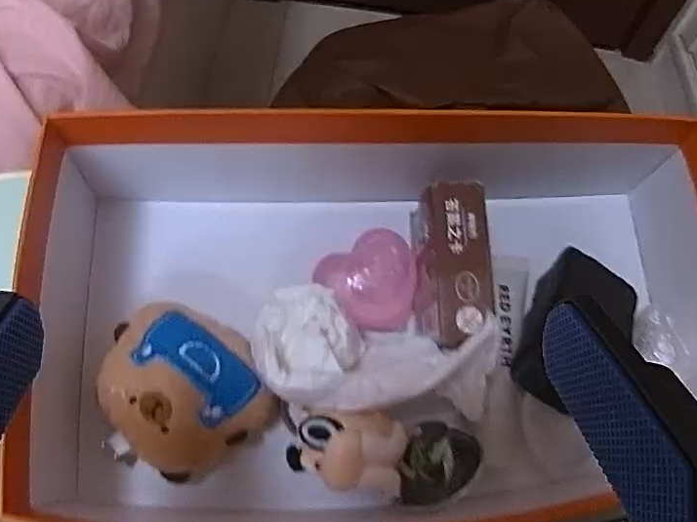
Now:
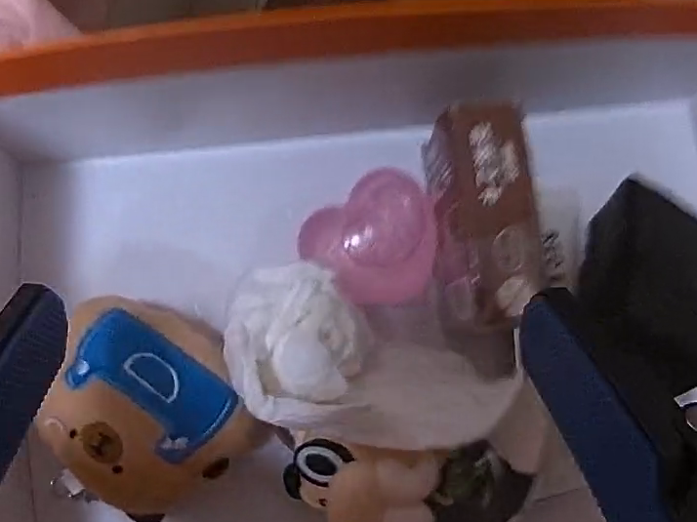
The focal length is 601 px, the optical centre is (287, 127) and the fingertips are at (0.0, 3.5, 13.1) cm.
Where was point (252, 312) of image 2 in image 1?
[272, 317]
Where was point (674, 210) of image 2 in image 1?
[605, 273]
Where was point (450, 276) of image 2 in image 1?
[424, 306]
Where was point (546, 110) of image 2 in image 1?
[511, 194]
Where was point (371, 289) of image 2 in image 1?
[366, 316]
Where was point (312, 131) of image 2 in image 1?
[327, 196]
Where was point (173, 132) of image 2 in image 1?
[221, 186]
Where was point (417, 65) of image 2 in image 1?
[412, 153]
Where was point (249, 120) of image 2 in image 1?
[280, 183]
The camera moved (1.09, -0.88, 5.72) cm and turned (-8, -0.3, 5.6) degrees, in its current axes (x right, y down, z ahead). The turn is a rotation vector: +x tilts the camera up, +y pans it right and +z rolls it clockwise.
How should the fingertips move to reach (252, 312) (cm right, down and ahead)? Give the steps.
Same point in image 1: (272, 317)
Lens distortion: small
With the camera's turn undone = (272, 317) rotated by (8, 0.3, -5.6) degrees = (290, 229)
Parallax in y = 229 - 312 = -83 px
Pixels from centre = 229 - 127 = 102 px
Depth = (focal length · move down - pixels from centre · move ahead) / parallax = (601 · (-0.88) - 102 · 5.72) / (-83) = (-528.88 - 583.44) / (-83) = -1112.32 / (-83) = 13.4 cm
Right of the camera ≈ -0.8 cm
Down from the camera ≈ 4.3 cm
Offset = (right, down, depth) - fingertips = (-0.8, 4.3, 13.4) - (0.0, 3.5, 13.1) = (-0.8, 0.8, 0.3) cm
Would the fingertips close on that exact spot? yes
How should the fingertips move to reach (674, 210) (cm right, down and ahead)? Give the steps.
Same point in image 1: (605, 273)
Lens distortion: too large to triangulate
Depth by eye ≈ 14.3 cm
Right of the camera ≈ 10.9 cm
Down from the camera ≈ 2.3 cm
Offset = (right, down, depth) - fingertips = (10.9, 2.3, 14.3) - (0.0, 3.5, 13.1) = (10.9, -1.2, 1.2) cm
Would the fingertips close on that exact spot? no
